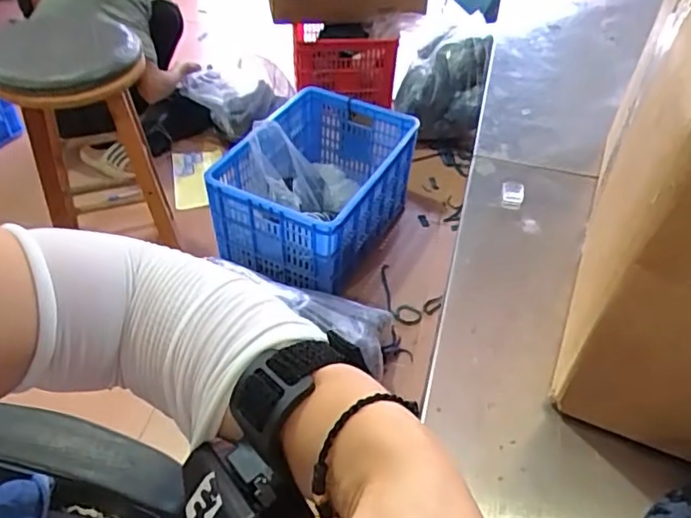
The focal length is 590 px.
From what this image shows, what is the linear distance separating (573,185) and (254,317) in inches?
14.59

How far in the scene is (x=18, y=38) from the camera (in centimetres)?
121.6

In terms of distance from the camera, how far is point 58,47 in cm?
123.7

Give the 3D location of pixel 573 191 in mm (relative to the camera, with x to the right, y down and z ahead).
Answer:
(202, -60, 526)

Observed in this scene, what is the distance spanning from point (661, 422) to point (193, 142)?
187.7 cm

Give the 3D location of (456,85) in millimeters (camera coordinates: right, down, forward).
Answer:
(358, -559, 1912)

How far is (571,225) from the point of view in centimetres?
49.3

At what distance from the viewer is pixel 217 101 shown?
1.949 m

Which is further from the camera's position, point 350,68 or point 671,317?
point 350,68

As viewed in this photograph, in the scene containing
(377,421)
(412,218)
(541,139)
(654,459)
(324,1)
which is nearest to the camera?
(377,421)

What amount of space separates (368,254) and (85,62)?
0.794 m

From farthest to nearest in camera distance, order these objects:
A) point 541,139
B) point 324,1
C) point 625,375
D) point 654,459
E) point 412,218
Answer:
1. point 324,1
2. point 412,218
3. point 541,139
4. point 654,459
5. point 625,375

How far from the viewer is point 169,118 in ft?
6.597

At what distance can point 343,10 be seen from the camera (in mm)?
2084

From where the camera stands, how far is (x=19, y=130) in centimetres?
202.9

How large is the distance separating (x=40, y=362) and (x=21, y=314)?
0.093ft

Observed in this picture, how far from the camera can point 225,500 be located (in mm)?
233

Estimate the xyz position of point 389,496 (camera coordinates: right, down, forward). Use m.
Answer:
(0.013, 0.071, 0.178)

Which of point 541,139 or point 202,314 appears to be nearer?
point 202,314

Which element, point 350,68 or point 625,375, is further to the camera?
point 350,68

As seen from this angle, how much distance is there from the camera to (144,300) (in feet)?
0.976

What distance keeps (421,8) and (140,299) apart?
6.764 feet

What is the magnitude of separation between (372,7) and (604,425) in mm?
1980
